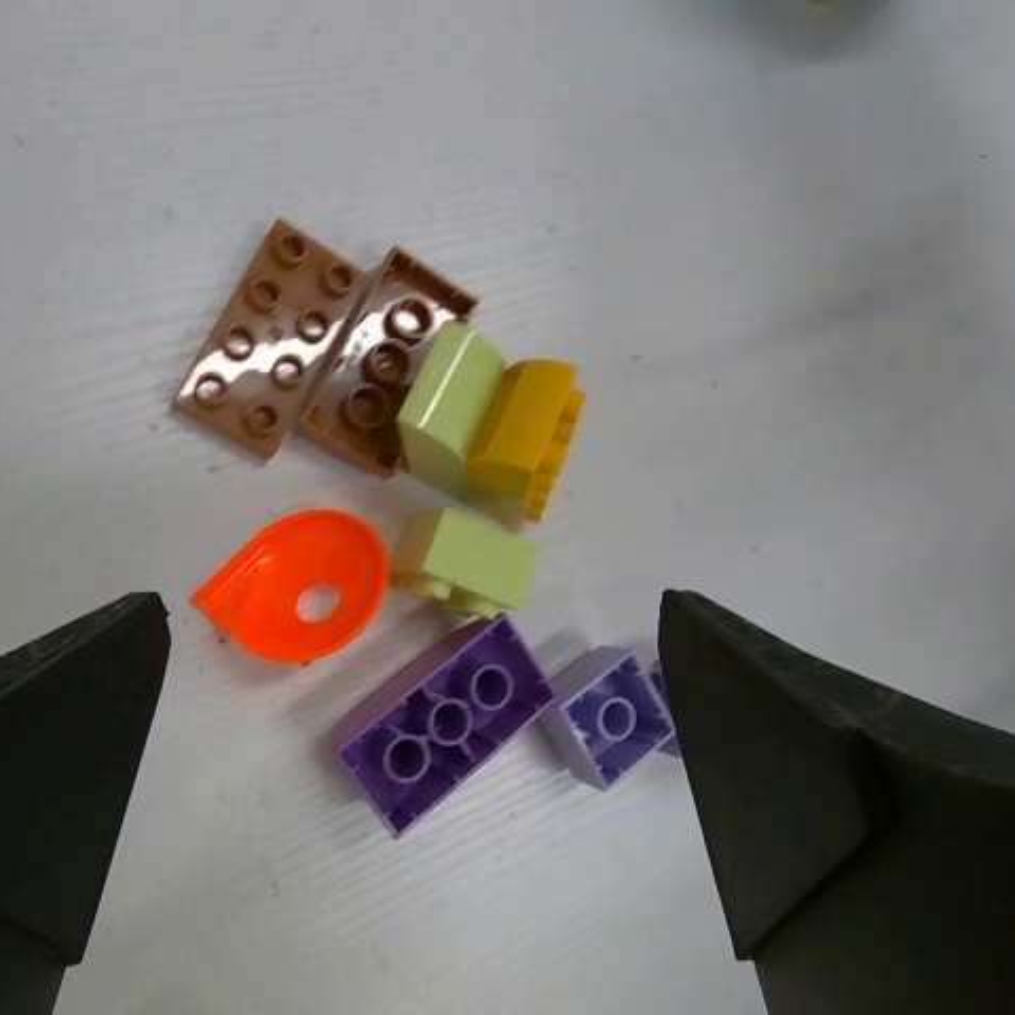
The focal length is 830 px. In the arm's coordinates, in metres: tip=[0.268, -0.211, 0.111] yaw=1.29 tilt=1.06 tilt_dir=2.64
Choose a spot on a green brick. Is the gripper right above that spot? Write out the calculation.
Green brick: at (455, 559)
Going straight down, the gripper lands at: (306, 615)
Error right in the picture ~ 0.037 m
Error up in the picture ~ 0.015 m
Picture right, in the arm's axes = (cos(yaw), sin(yaw)) = (cos(1.29), sin(1.29)) = (0.277, 0.961)
Picture up, in the arm's axes = (-sin(yaw), cos(yaw)) = (-0.961, 0.277)
Move = error right * picture right + error up * picture up = 0.037 * (0.277, 0.961) + 0.015 * (-0.961, 0.277) = (-0.004, 0.040) m
Goal = tip + move = (0.268, -0.211) + (-0.004, 0.040) = (0.264, -0.171) m
Distance to move = sqrt((-0.004)**2 + 0.040**2) = 0.040 m
Lined up (within 0.02 m)? 0.040 >= 0.02, so no
